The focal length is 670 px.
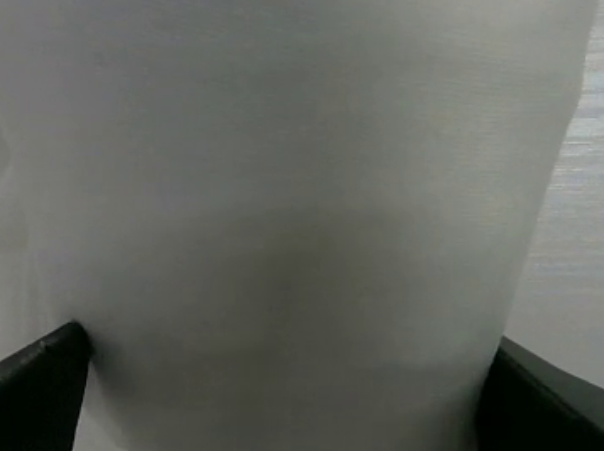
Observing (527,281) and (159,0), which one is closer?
(159,0)

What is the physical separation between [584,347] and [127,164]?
0.12m

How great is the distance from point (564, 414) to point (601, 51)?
81 millimetres

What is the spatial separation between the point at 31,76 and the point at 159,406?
75mm

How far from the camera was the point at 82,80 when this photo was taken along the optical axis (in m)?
0.13

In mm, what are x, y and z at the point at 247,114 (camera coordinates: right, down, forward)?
(-10, -20, 119)

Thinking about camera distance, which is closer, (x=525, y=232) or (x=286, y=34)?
(x=286, y=34)

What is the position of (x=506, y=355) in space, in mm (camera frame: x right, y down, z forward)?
(37, 24, 122)

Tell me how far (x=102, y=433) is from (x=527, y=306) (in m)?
0.13

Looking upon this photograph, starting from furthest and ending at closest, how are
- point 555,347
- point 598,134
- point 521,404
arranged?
point 555,347 > point 598,134 > point 521,404

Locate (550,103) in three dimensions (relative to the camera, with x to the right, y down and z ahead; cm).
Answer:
(5.1, -2.5, 13.9)

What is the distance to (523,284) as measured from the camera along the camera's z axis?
163mm

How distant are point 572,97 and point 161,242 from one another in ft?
0.29

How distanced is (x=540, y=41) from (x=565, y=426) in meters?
0.08

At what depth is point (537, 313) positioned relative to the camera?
0.545ft

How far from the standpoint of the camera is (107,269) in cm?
13.4

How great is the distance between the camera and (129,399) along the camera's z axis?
0.15 metres

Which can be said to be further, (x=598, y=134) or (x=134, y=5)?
(x=598, y=134)

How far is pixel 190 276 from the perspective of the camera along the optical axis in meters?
0.13

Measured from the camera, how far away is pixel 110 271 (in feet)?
0.44

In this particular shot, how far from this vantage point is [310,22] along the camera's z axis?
0.377ft

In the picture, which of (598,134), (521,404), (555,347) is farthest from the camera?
(555,347)

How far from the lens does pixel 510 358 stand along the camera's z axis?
0.393 feet
